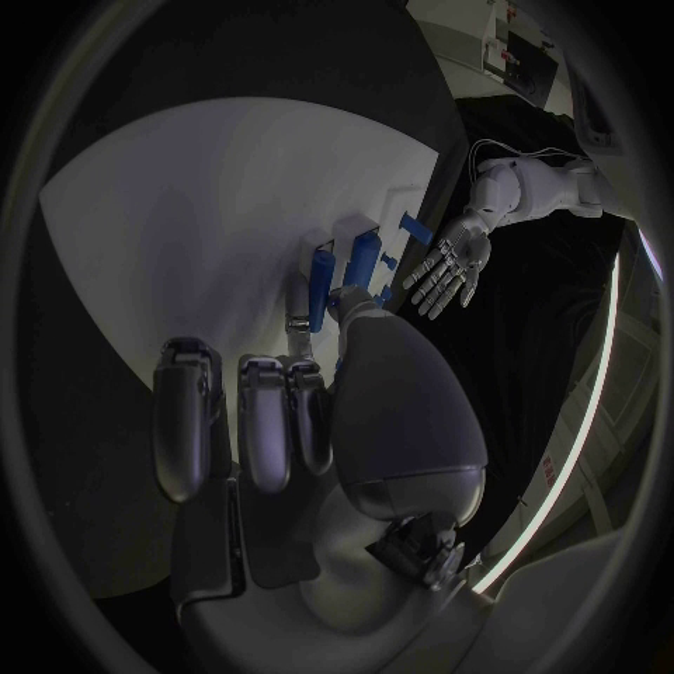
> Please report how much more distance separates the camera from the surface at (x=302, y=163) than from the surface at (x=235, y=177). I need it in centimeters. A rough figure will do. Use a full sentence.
Seen from the camera, the surface at (x=302, y=163) lies further off than the surface at (x=235, y=177) by about 2 cm.
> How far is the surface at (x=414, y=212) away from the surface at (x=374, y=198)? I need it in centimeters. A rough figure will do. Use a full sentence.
The vector from the surface at (x=414, y=212) to the surface at (x=374, y=198) has a length of 17 cm.
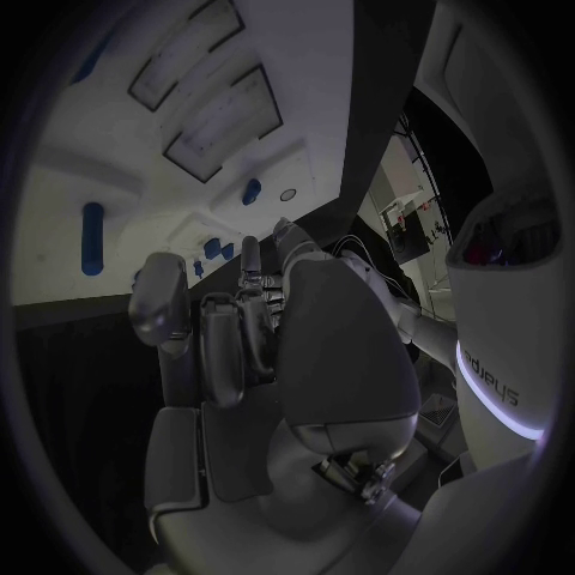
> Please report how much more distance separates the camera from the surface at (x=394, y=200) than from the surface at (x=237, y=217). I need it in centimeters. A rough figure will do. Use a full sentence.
Seen from the camera, the surface at (x=394, y=200) lies further off than the surface at (x=237, y=217) by about 94 cm.
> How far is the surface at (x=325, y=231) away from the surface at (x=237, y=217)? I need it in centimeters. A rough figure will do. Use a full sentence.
The vector from the surface at (x=325, y=231) to the surface at (x=237, y=217) has a length of 32 cm.
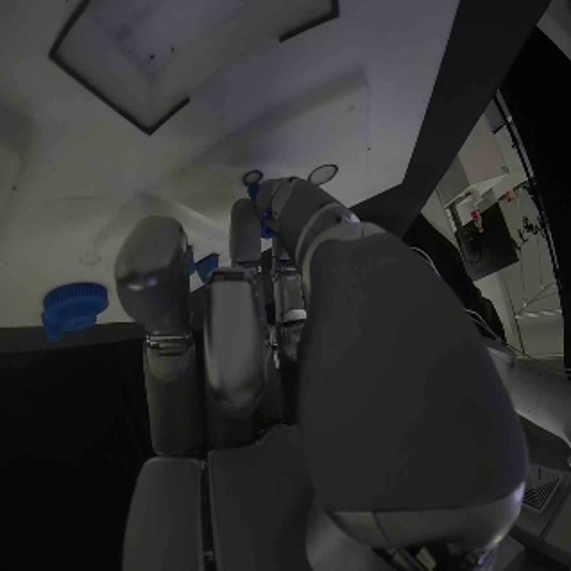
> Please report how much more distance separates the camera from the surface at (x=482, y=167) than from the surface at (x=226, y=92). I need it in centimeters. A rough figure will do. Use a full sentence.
Seen from the camera, the surface at (x=482, y=167) lies further off than the surface at (x=226, y=92) by about 96 cm.
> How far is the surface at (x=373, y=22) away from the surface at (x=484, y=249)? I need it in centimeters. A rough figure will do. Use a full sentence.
The vector from the surface at (x=373, y=22) to the surface at (x=484, y=249) has a length of 168 cm.
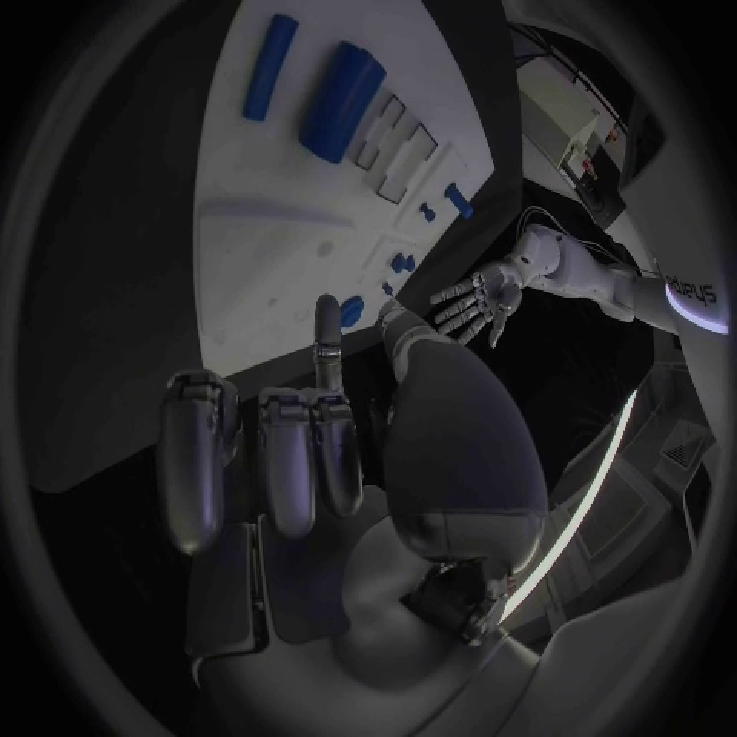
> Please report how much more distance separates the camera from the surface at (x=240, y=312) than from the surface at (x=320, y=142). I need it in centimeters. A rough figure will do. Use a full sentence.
Seen from the camera, the surface at (x=240, y=312) lies further off than the surface at (x=320, y=142) by about 9 cm.
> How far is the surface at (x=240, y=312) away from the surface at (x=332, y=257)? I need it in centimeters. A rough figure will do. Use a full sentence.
The vector from the surface at (x=240, y=312) to the surface at (x=332, y=257) has a length of 11 cm.
